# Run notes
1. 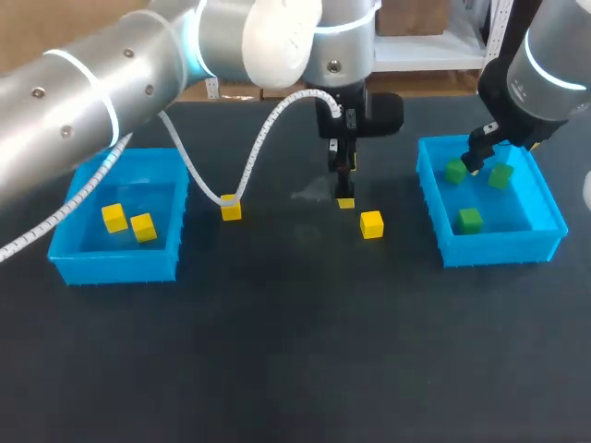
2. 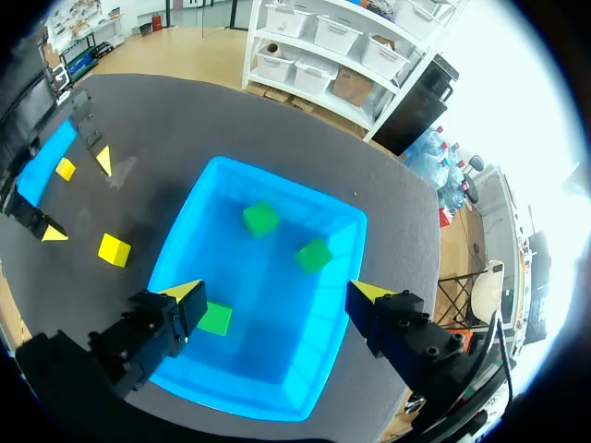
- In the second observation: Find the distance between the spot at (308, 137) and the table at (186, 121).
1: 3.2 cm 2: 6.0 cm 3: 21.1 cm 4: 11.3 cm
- 3
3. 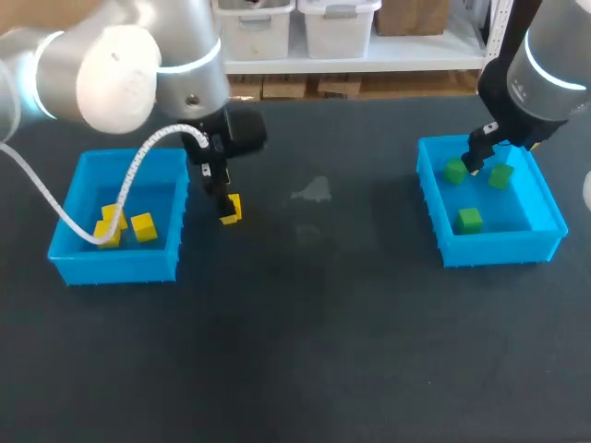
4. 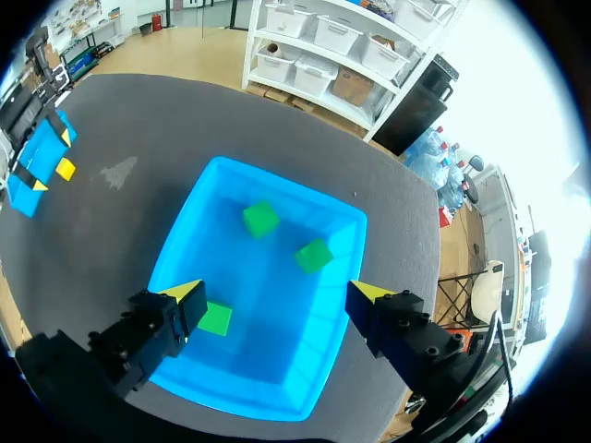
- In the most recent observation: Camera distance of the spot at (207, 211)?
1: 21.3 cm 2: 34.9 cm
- 1
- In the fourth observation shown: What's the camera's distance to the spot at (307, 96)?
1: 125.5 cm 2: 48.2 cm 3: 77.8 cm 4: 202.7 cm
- 1
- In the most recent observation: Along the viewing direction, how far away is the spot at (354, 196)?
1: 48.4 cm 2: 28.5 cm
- 2
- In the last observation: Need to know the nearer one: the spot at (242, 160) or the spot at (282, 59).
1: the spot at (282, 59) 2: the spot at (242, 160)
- 2
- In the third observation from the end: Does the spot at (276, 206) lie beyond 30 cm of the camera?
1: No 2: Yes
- 1
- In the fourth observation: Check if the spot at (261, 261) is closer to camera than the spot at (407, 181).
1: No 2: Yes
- 2
